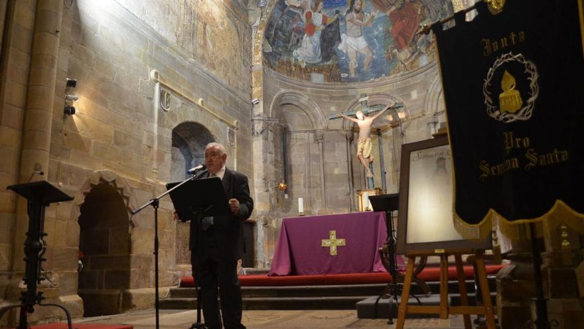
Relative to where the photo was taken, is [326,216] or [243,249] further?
[326,216]

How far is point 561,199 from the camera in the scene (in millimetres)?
2820

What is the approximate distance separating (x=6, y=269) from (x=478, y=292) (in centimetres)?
494

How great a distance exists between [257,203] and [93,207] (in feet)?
17.2

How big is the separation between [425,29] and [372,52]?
36.4 feet

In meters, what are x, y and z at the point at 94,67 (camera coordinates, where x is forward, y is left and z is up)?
(7.40, 3.07, 1.51)

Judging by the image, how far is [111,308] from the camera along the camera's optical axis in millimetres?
7328

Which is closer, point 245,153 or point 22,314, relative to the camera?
point 22,314

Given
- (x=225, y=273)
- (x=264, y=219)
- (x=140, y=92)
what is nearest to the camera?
(x=225, y=273)

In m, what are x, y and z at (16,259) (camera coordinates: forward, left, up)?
(5.41, 3.13, -1.08)

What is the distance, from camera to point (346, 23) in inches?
569

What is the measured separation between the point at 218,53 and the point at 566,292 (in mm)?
9433

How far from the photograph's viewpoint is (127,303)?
7.33 metres

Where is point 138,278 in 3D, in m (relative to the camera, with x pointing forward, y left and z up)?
(7.61, 2.45, -1.82)

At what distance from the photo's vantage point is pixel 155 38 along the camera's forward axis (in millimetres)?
9031

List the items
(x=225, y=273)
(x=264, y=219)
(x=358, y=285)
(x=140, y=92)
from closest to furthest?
(x=225, y=273) → (x=358, y=285) → (x=140, y=92) → (x=264, y=219)

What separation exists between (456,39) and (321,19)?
37.3 ft

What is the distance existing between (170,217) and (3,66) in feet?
12.9

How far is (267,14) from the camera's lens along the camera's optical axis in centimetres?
1335

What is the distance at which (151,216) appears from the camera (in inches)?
322

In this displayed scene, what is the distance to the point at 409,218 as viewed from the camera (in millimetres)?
3650

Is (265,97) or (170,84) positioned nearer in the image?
(170,84)

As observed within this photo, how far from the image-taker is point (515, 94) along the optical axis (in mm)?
3068
